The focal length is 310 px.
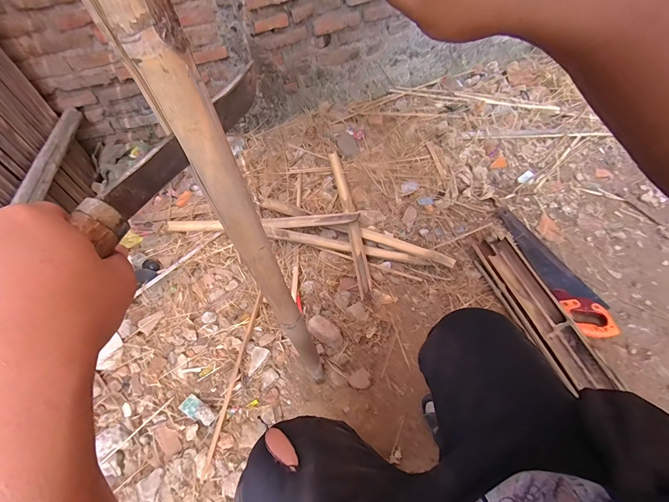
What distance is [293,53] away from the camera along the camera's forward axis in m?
1.488

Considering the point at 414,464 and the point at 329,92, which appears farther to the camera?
the point at 329,92

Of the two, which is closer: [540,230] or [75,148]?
[540,230]

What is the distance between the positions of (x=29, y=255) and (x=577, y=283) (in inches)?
49.71

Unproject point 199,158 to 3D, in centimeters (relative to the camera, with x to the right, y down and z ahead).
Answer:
(-11.6, -7.9, 26.8)

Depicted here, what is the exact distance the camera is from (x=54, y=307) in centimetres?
14.0

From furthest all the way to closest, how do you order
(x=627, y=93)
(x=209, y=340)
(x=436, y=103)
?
(x=436, y=103) > (x=209, y=340) > (x=627, y=93)

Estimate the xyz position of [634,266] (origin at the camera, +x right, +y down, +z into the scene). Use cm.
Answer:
(99.1, 5.2, 107.6)

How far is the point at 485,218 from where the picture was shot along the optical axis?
1194 millimetres

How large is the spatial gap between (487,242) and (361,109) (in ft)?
3.176

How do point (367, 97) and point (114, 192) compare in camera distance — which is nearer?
point (114, 192)

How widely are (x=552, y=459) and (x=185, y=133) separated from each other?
50.0cm

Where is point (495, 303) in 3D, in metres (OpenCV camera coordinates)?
(0.491, 0.162, 0.973)

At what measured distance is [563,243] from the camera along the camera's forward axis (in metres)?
1.110

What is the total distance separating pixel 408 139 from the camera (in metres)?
1.417

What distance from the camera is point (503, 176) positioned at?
1328 mm

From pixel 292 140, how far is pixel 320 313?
0.888 meters

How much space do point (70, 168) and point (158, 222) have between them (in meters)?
0.417

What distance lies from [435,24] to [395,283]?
85.3 centimetres

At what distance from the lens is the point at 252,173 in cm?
137.0

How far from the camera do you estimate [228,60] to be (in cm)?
139.0

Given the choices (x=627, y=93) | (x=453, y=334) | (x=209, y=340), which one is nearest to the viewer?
(x=627, y=93)

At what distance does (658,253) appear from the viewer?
1088 mm
